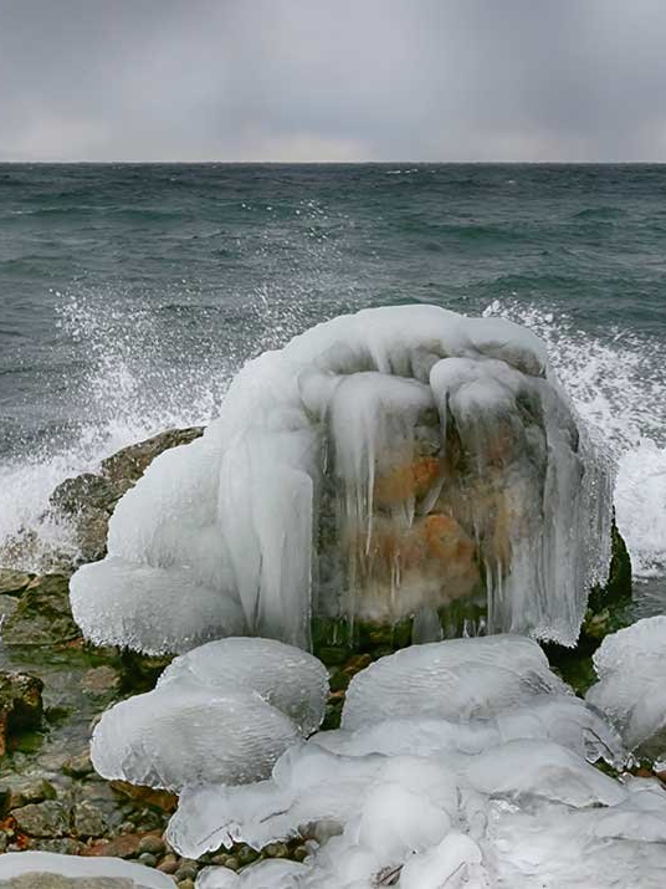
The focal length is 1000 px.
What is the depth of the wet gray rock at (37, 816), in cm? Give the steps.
Edge pixels: (14, 823), (70, 817)
Real size ≈ 25.3 cm
Size in pixels = sqrt((70 - 14)^2 + (823 - 817)^2) = 56 px
Depth = focal length * real size / size in pixels = 1000 * 25.3 / 56 = 451.8 cm
